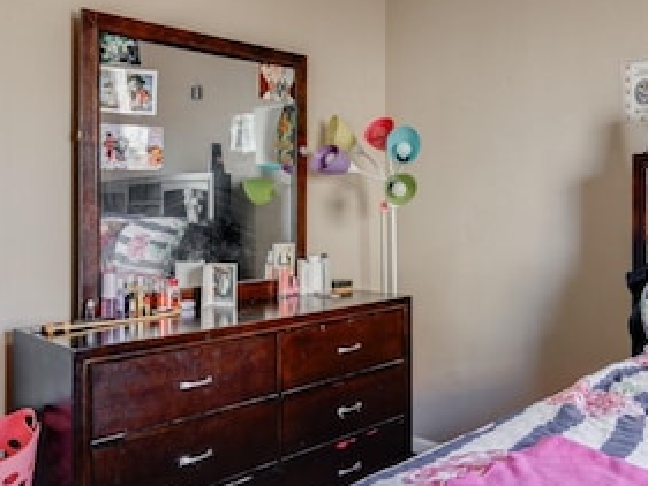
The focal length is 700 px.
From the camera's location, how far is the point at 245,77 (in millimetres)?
2805

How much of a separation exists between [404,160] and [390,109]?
51 centimetres

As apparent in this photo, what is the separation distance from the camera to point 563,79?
288 cm

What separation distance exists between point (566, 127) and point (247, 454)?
180 centimetres

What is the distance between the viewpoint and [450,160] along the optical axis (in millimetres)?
3263

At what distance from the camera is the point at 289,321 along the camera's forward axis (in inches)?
93.7

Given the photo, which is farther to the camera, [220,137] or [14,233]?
[220,137]

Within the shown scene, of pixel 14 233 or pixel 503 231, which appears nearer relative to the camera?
pixel 14 233

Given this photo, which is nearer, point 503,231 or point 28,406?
point 28,406

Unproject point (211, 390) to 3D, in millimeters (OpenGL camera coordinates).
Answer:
(-347, -449, -2151)

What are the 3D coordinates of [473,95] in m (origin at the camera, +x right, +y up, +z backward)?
(0.68, 0.68, -3.17)

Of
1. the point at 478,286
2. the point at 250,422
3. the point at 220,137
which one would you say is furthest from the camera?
the point at 478,286

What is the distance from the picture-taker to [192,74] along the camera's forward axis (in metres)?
2.59

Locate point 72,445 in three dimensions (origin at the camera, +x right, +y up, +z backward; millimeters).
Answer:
(-668, -536, -1862)

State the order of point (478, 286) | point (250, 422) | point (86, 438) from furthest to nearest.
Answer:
point (478, 286) > point (250, 422) > point (86, 438)

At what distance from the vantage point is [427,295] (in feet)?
11.1

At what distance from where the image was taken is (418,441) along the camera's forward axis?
11.4ft

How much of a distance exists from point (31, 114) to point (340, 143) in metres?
1.36

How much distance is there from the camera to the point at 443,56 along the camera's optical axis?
129 inches

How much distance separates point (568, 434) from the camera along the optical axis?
146 centimetres

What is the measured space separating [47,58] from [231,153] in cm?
79

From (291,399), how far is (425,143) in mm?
1512

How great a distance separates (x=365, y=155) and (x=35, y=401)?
1841 millimetres
